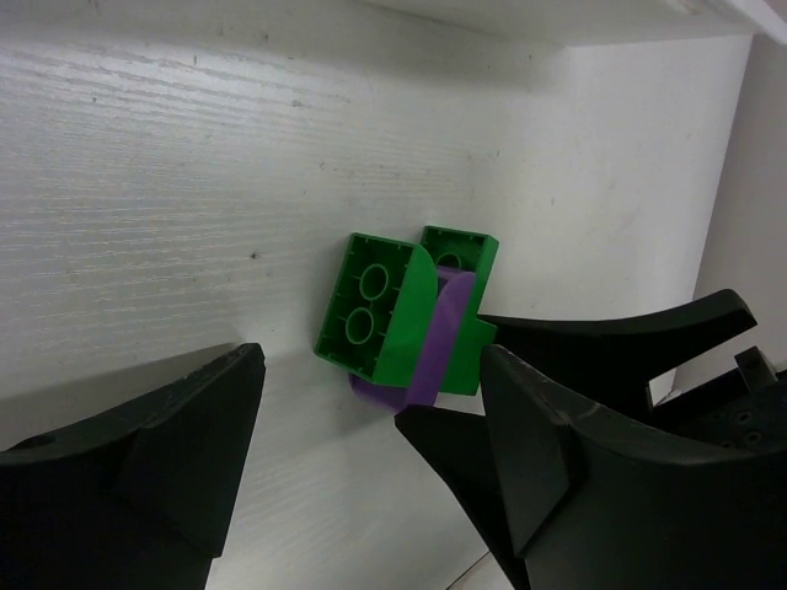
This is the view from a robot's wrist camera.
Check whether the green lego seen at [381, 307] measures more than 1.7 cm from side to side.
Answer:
yes
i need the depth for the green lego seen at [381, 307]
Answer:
16.6 cm
